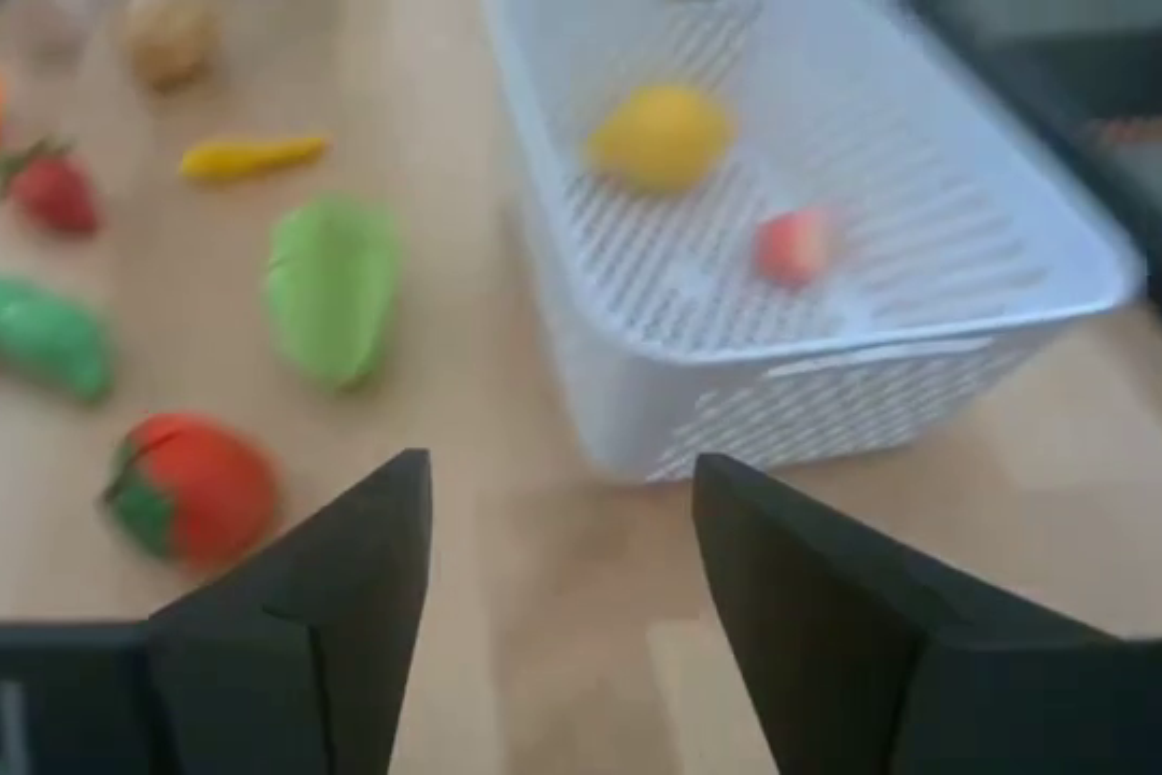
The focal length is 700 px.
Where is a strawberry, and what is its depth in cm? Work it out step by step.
Location: (46, 184)
Opposite edges: (20, 207), (87, 178)
Span in the image = √((87 - 20)² + (207 - 178)²) = 73 px
Physical span ≈ 2.9 cm
Distance = focal length × physical span / span in the image = 700 × 2.9 / 73 = 27.8 cm
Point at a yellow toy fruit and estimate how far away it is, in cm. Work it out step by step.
Location: (668, 132)
Opposite edges: (623, 180), (706, 96)
Span in the image = √((706 - 623)² + (180 - 96)²) = 118 px
Physical span ≈ 4.8 cm
Distance = focal length × physical span / span in the image = 700 × 4.8 / 118 = 28.5 cm
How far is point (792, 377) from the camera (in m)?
0.176
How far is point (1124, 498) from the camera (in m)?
0.245
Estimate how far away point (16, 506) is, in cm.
23.1
